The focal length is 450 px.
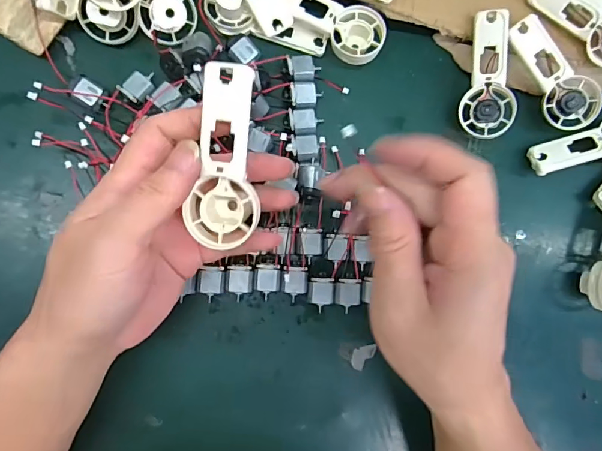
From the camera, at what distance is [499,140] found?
0.354m

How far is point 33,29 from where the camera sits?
1.027 feet

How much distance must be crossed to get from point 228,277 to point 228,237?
0.076 m

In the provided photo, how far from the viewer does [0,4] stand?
0.313 m

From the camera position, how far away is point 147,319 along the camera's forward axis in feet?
0.822

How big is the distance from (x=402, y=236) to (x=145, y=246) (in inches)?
4.61

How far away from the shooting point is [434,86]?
0.351m

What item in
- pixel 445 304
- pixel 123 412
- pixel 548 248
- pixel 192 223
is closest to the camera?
pixel 445 304

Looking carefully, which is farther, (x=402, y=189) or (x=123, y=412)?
(x=123, y=412)

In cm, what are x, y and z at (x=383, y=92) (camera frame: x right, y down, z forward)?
(6.5, -10.6, 35.0)

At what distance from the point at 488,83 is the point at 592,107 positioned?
84 millimetres

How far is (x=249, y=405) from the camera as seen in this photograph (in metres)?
0.332

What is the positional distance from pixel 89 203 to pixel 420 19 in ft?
0.882

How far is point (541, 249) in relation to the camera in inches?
14.14

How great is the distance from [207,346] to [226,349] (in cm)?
1.4

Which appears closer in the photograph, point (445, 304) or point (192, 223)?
point (445, 304)

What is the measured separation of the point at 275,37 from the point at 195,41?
2.32 inches

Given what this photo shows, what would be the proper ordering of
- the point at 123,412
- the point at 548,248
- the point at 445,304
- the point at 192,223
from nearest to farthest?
the point at 445,304 < the point at 192,223 < the point at 123,412 < the point at 548,248

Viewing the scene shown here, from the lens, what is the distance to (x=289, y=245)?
32.2cm

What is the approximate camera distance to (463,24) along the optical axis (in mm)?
338

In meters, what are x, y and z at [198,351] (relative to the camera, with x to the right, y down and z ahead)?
(-0.074, 0.092, 0.326)

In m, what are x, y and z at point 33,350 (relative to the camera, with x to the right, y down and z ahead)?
(-0.124, 0.058, 0.211)

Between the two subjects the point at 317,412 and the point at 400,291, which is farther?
the point at 317,412
